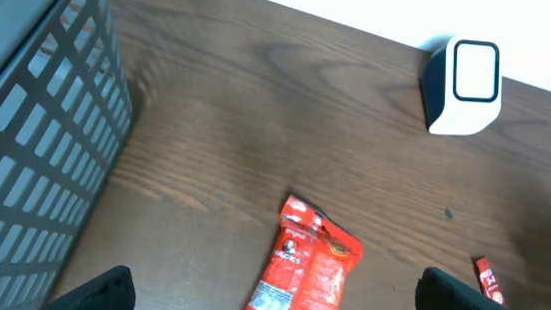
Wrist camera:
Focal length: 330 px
[request] To line up sideways with the grey basket @ (42, 109), should the gripper move to the left or to the right?
[reply] left
[request] do the fingertips overshoot the grey basket @ (42, 109) when the gripper goes 10 inches forward? (yes/no)
[reply] yes
